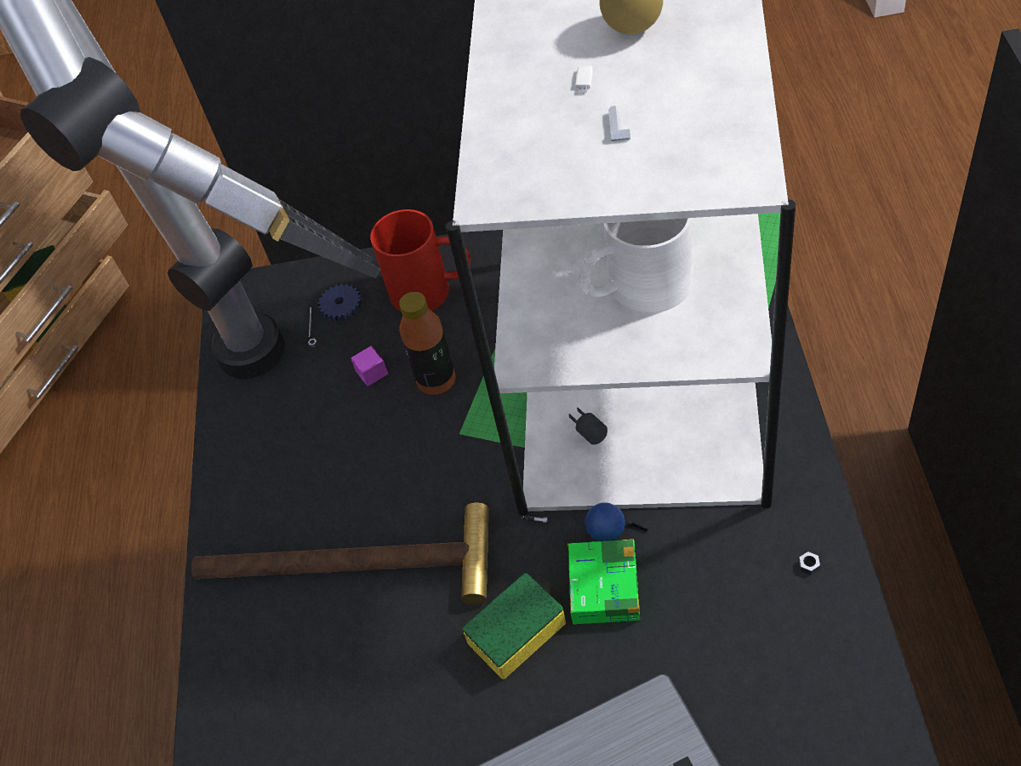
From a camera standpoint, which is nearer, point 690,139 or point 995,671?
point 690,139

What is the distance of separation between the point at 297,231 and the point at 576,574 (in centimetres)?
45.8

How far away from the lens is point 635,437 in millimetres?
1355

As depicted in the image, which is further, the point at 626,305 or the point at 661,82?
the point at 626,305

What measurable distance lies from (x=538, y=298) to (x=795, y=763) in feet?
1.678

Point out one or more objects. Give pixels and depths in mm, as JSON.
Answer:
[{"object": "ball", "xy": [605, 522], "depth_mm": 1259}]

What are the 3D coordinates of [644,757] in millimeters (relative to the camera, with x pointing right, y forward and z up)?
(128, 1135, -356)

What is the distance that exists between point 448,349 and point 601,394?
209mm

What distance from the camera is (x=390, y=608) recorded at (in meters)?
1.278

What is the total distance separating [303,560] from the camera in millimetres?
1299

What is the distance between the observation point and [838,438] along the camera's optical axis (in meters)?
2.134

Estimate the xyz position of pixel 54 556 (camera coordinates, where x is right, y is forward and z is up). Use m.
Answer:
(-0.845, 2.210, -0.321)

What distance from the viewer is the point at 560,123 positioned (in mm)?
1017

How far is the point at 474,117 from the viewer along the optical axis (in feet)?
3.402

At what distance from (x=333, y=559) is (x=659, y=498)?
0.362 m

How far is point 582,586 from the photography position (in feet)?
4.038

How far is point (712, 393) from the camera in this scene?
137.7 cm

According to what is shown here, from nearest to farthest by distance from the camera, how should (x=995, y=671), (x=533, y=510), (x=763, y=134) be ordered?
(x=763, y=134) → (x=533, y=510) → (x=995, y=671)
